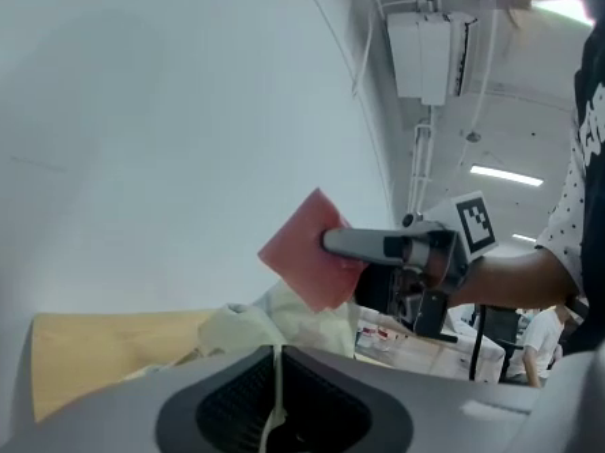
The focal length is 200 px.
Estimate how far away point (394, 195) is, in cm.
346.8
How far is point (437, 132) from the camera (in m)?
2.45
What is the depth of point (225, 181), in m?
0.52
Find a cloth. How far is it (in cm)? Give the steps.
Position in the image: (309, 253)
Endpoints: (287, 222), (355, 286)
Apparent span = sqrt((355 - 287)^2 + (286 - 222)^2) = 93 px
Real span ≈ 10.1 cm
Distance from the camera = focal length * real span / apparent span = 200 * 10.1 / 93 = 21.7 cm
